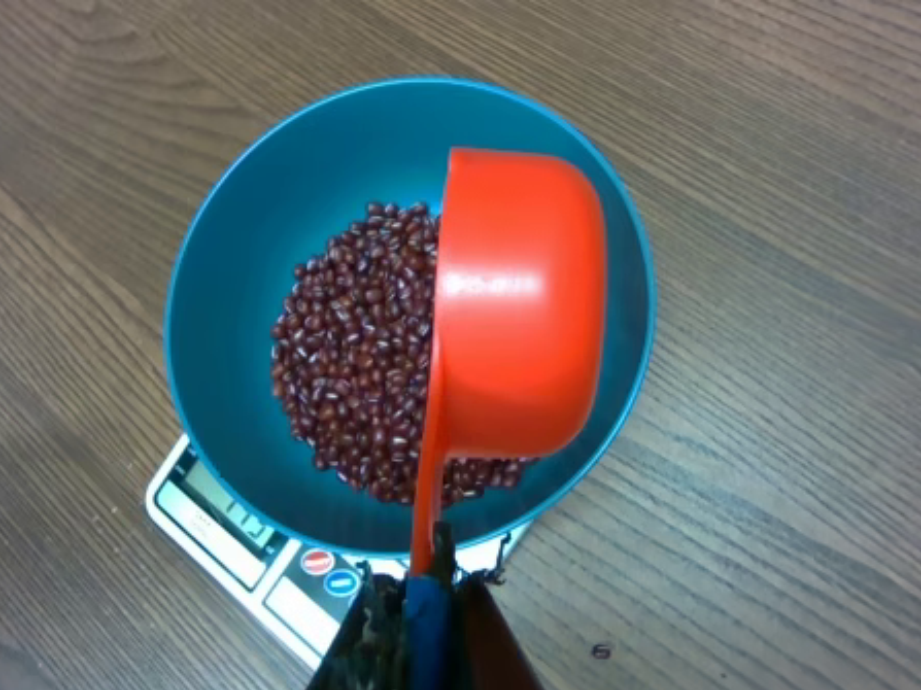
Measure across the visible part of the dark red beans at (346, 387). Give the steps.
Real span ≈ 11.0 cm
Edge pixels: (340, 478), (359, 221)
Apparent span = √((359 - 340)² + (478 - 221)²) = 258 px
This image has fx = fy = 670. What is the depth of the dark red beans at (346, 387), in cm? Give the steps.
Depth = focal length × real span / apparent span = 670 × 11.0 / 258 = 28.6 cm
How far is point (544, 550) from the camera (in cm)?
29.6
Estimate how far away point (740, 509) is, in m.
0.286
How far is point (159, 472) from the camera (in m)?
0.318
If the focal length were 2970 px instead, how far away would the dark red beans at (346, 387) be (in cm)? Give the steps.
Depth = focal length × real span / apparent span = 2970 × 11.0 / 258 = 126.6 cm
